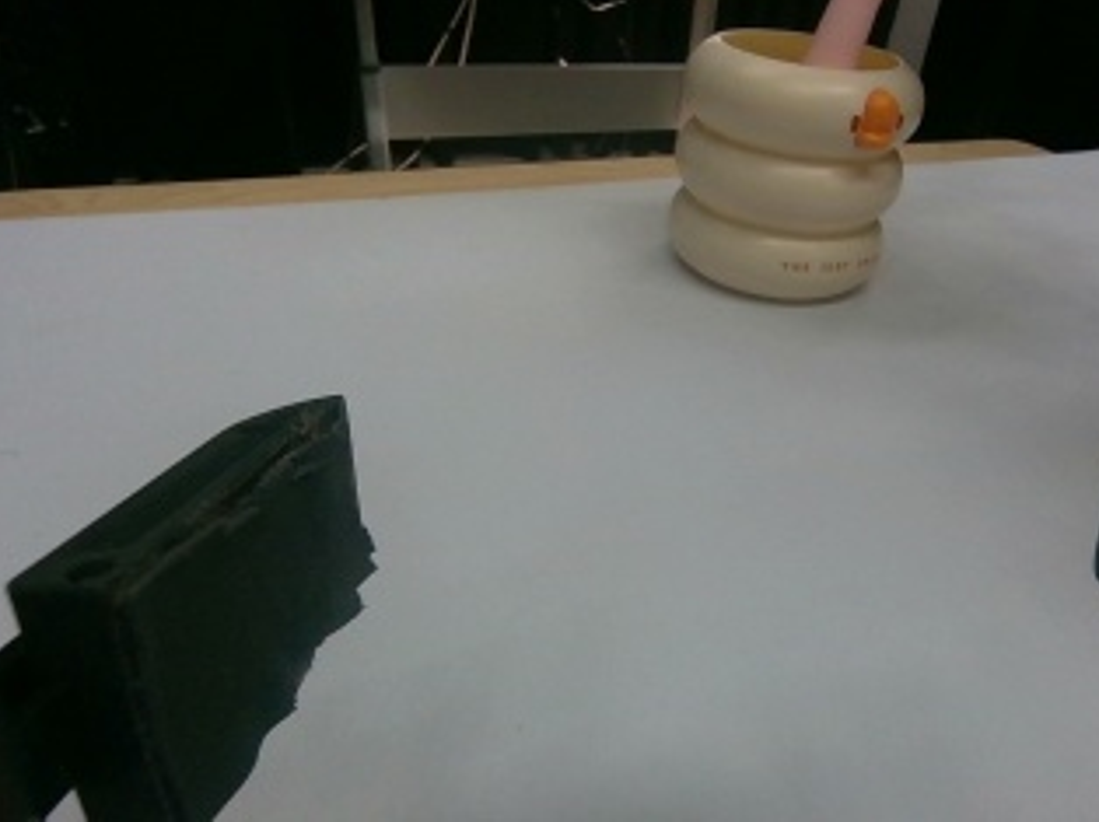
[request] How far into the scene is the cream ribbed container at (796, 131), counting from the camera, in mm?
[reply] I'd estimate 296 mm.
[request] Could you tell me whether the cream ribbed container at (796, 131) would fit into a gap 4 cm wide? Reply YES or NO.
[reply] NO
